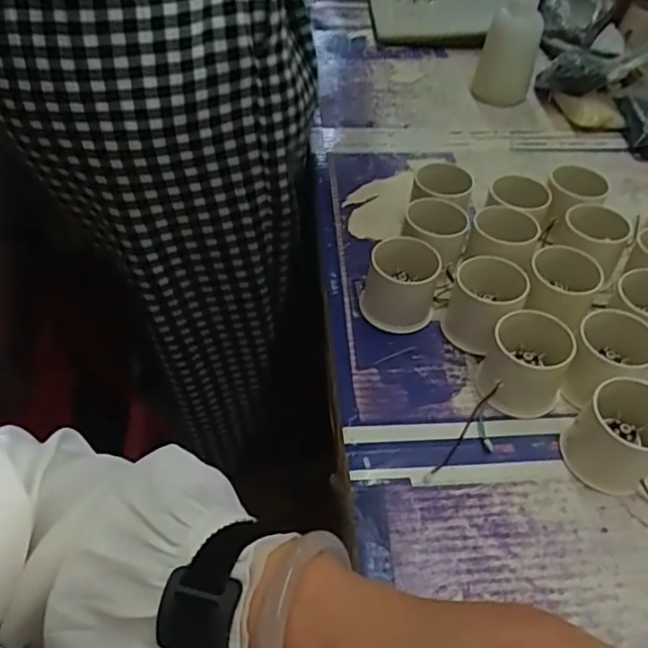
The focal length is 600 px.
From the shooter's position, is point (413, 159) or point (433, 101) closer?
point (413, 159)

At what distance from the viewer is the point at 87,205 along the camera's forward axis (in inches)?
20.57

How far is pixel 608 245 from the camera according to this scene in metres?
0.47

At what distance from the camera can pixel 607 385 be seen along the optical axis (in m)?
0.37

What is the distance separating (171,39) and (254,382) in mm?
417

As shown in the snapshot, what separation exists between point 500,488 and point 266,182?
32.4 cm

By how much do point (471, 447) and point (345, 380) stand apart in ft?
0.32

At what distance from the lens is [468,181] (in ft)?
1.68

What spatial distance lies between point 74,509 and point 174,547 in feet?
0.19

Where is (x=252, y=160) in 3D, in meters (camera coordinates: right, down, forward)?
(-0.061, -0.140, 0.516)

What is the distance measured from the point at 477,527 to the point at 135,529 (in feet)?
0.64

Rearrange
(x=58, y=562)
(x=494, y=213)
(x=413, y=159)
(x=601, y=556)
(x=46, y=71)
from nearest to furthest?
(x=58, y=562)
(x=601, y=556)
(x=46, y=71)
(x=494, y=213)
(x=413, y=159)

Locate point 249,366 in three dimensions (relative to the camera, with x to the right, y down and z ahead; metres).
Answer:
(-0.089, 0.051, 0.716)

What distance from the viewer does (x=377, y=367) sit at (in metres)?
0.43

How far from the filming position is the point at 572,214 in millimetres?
489

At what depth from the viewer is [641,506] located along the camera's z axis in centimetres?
36.5

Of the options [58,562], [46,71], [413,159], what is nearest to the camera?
[58,562]

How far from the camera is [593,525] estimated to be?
0.36 meters

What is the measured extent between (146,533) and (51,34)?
331mm

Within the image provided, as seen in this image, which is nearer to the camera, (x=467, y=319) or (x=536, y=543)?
(x=536, y=543)

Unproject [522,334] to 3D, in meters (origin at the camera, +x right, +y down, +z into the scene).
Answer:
(0.135, 0.007, 0.411)

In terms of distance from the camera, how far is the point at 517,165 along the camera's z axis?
0.61 m

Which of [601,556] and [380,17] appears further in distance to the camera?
[380,17]
